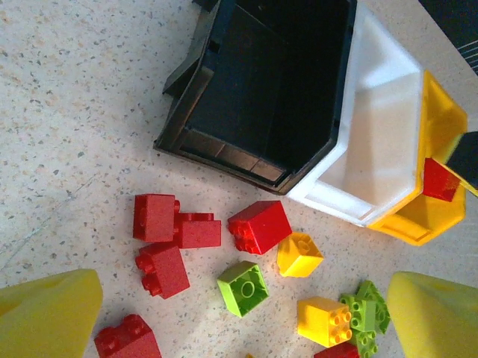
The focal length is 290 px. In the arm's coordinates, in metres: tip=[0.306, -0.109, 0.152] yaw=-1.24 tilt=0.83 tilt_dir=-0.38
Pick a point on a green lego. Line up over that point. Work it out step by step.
Green lego: at (241, 283)
Spot straight below the gripper: (129, 245)
Offset right in the picture: about 0.084 m
Offset up in the picture: about -0.032 m
Picture right, in the arm's axes = (cos(yaw), sin(yaw)) = (cos(-1.24), sin(-1.24)) = (0.325, -0.946)
Picture up, in the arm's axes = (-sin(yaw), cos(yaw)) = (0.946, 0.325)
Move = offset right * picture right + offset up * picture up = 0.084 * (0.325, -0.946) + (-0.032) * (0.946, 0.325) = (-0.003, -0.090) m
Target = tip + move = (0.306, -0.109) + (-0.003, -0.090) = (0.303, -0.199) m
Length of the move = sqrt((-0.003)^2 + (-0.090)^2) = 0.090 m
Lined up to begin with (within 0.02 m)? 0.090 >= 0.02, so no
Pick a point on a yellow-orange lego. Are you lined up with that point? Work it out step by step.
Yellow-orange lego: at (323, 317)
Spot straight below the gripper: (129, 245)
Offset right in the picture: about 0.169 m
Offset up in the picture: about -0.071 m
Picture right, in the arm's axes = (cos(yaw), sin(yaw)) = (cos(-1.24), sin(-1.24)) = (0.325, -0.946)
Picture up, in the arm's axes = (-sin(yaw), cos(yaw)) = (0.946, 0.325)
Move = offset right * picture right + offset up * picture up = 0.169 * (0.325, -0.946) + (-0.071) * (0.946, 0.325) = (-0.012, -0.183) m
Target = tip + move = (0.306, -0.109) + (-0.012, -0.183) = (0.294, -0.292) m
Length of the move = sqrt((-0.012)^2 + (-0.183)^2) = 0.183 m
Lined up (within 0.02 m)? 0.183 >= 0.02, so no
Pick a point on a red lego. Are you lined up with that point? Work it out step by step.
Red lego: at (258, 227)
Spot straight below the gripper: (129, 245)
Offset right in the picture: about 0.092 m
Offset up in the picture: about 0.013 m
Picture right, in the arm's axes = (cos(yaw), sin(yaw)) = (cos(-1.24), sin(-1.24)) = (0.325, -0.946)
Picture up, in the arm's axes = (-sin(yaw), cos(yaw)) = (0.946, 0.325)
Move = offset right * picture right + offset up * picture up = 0.092 * (0.325, -0.946) + 0.013 * (0.946, 0.325) = (0.042, -0.083) m
Target = tip + move = (0.306, -0.109) + (0.042, -0.083) = (0.348, -0.192) m
Length of the move = sqrt(0.042^2 + (-0.083)^2) = 0.093 m
Lined up (within 0.02 m)? 0.093 >= 0.02, so no
